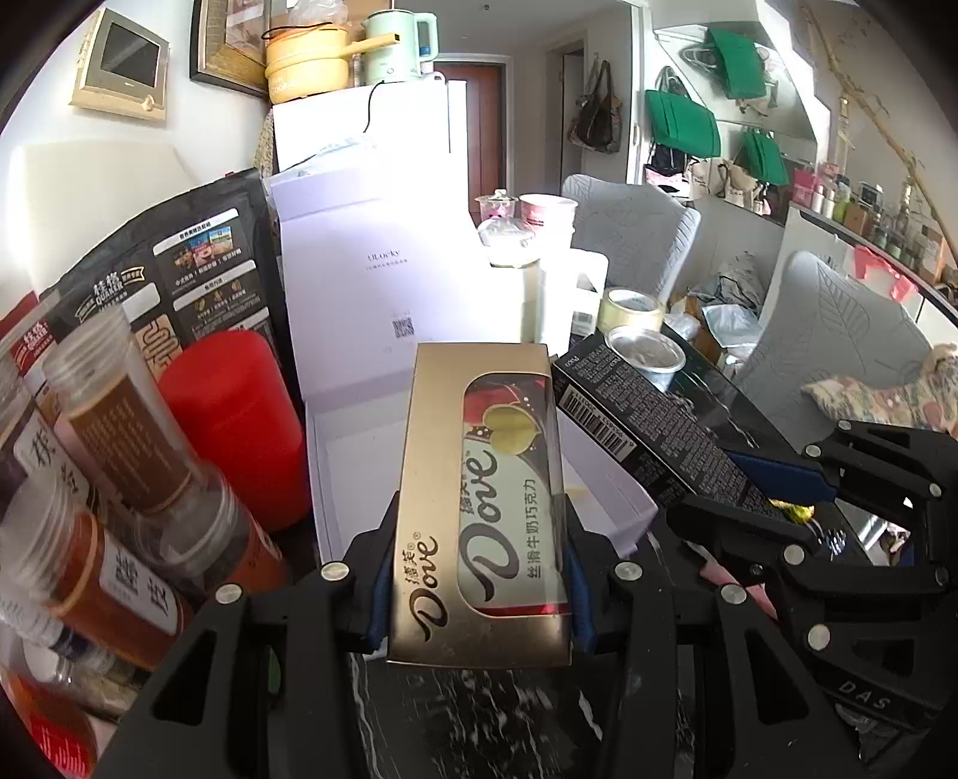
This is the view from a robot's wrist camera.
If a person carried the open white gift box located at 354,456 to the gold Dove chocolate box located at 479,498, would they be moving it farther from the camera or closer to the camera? closer
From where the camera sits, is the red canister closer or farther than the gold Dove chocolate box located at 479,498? farther
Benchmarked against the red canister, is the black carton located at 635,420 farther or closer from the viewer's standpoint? closer
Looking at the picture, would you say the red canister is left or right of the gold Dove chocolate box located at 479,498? left
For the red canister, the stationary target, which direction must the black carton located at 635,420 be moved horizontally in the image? left
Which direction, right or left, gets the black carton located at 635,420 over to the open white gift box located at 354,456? left
